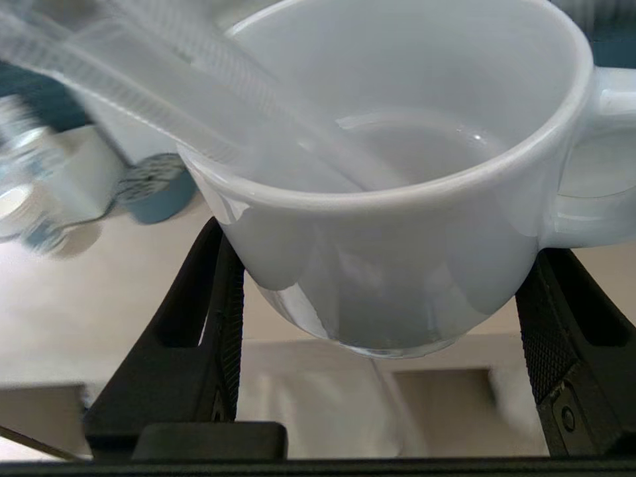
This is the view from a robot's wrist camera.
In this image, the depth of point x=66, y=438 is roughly 41 inches.
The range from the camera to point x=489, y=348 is 17 inches.
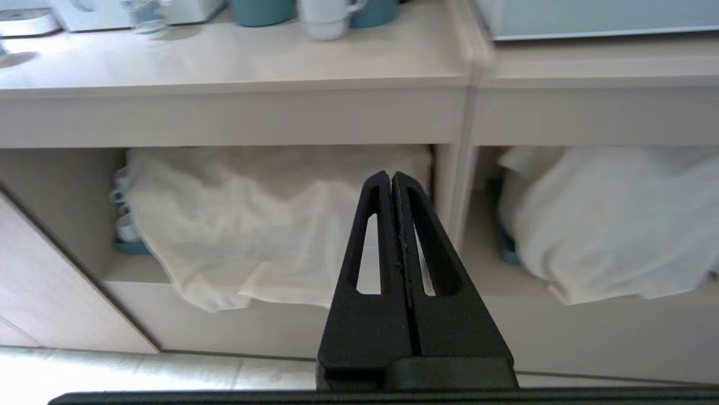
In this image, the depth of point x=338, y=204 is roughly 30 inches.
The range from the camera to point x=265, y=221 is 32 inches.
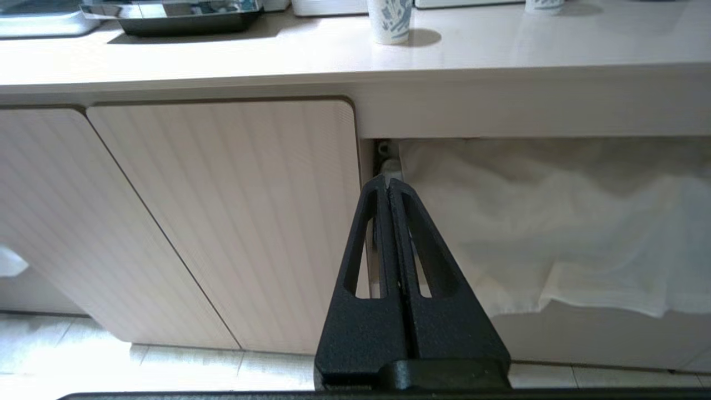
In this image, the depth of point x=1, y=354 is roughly 48 inches.
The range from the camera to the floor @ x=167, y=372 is 44 inches.
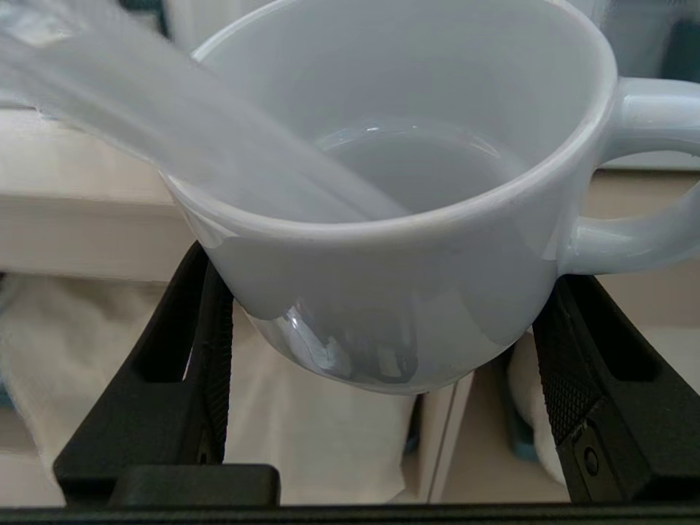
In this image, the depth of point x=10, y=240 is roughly 19 inches.
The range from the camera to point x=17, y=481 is 32 inches.
